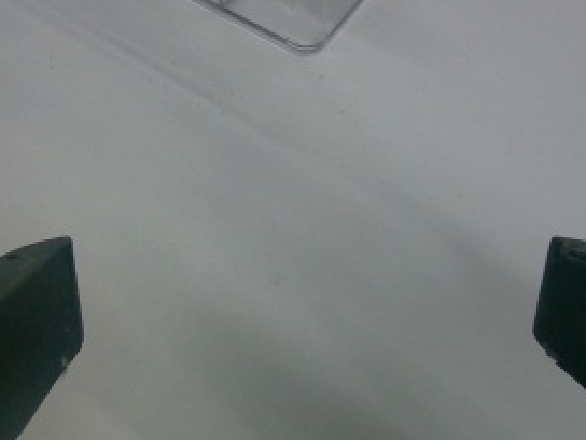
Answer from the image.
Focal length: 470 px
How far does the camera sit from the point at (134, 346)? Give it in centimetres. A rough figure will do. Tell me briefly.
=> The camera is separated from the point at (134, 346) by 14cm.
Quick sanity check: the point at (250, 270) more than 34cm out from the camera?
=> Nope
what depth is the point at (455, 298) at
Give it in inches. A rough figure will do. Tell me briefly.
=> Measured from the camera, the point at (455, 298) is 6in away.
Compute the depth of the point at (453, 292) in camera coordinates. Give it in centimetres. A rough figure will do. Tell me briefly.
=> The camera sees the point at (453, 292) at a depth of 15cm.
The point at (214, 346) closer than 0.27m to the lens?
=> Yep
